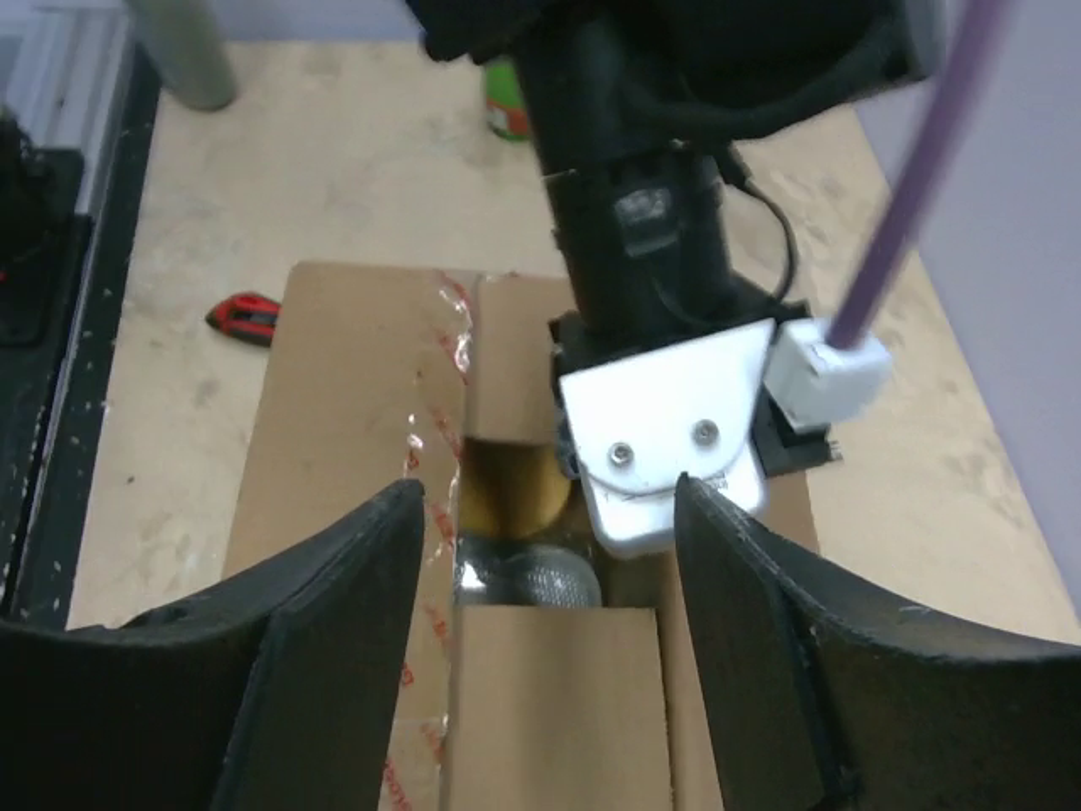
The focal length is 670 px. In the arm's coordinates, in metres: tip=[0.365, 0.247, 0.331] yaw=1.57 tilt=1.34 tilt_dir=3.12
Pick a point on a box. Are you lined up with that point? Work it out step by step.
Box: pixel (534, 708)
Spot straight below the gripper: (516, 608)
Error right in the picture ~ 0.008 m
Error up in the picture ~ -0.037 m
Picture right, in the arm's axes = (cos(yaw), sin(yaw)) = (cos(1.57), sin(1.57)) = (0.001, 1.000)
Picture up, in the arm's axes = (-sin(yaw), cos(yaw)) = (-1.000, 0.001)
Move = error right * picture right + error up * picture up = 0.008 * (0.001, 1.000) + (-0.037) * (-1.000, 0.001) = (0.037, 0.008) m
Target = tip + move = (0.365, 0.247) + (0.037, 0.008) = (0.402, 0.255) m
Length of the move = sqrt(0.037**2 + 0.008**2) = 0.038 m
Lined up (within 0.02 m)? 0.038 >= 0.02, so no
